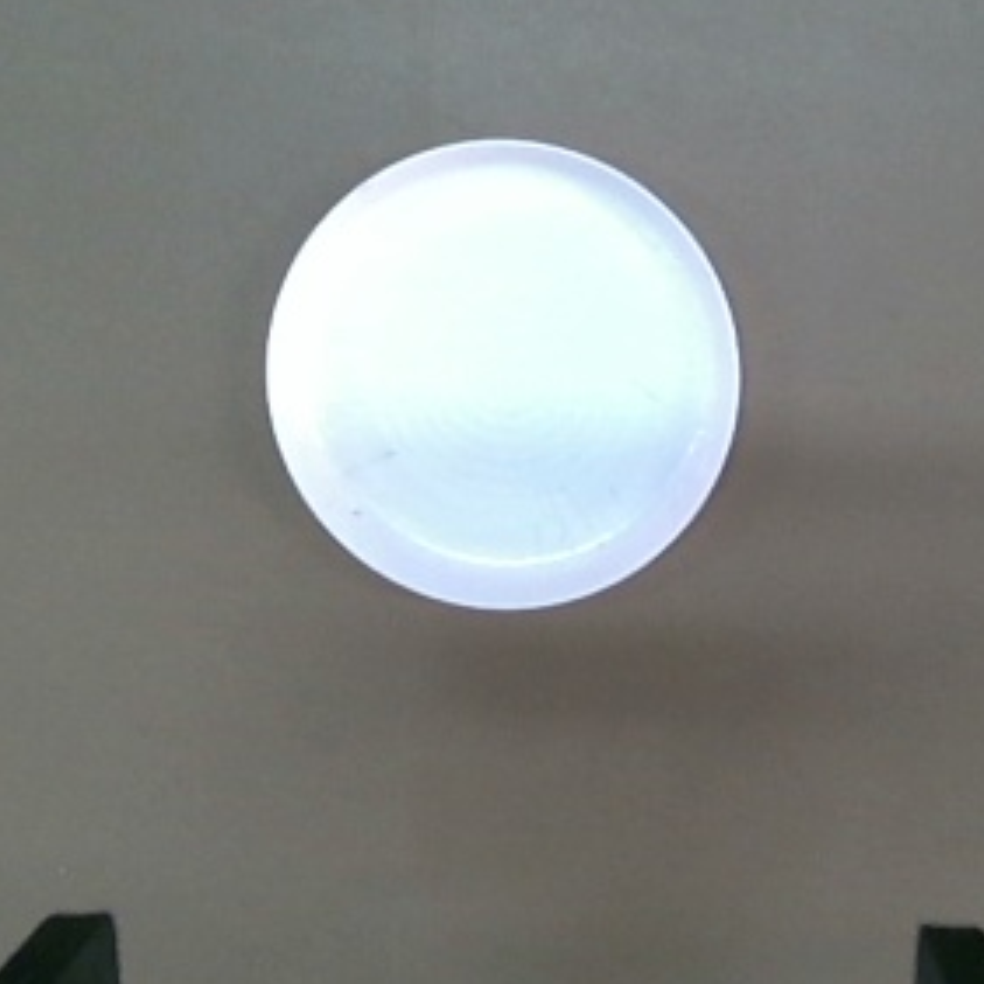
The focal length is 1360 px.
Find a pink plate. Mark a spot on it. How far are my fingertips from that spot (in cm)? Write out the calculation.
Where the fingertips would meet: pixel (529, 958), depth ≈ 16.4 cm
Pink plate: pixel (502, 372), depth ≈ 54.3 cm
Ahead = object depth - fingertip depth = 54.3 - 16.4 = 37.9 cm
Right of the fingertips ≈ -3.6 cm
Down from the fingertips ≈ -9.7 cm
Straight-line distance = sqrt(ahead^2 + right^2 + down^2) = sqrt(37.9^2 + (-3.6)^2 + (-9.7)^2) = 39.3 cm
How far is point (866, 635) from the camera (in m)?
0.566
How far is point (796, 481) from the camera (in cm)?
55.4
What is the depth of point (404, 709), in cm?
57.5
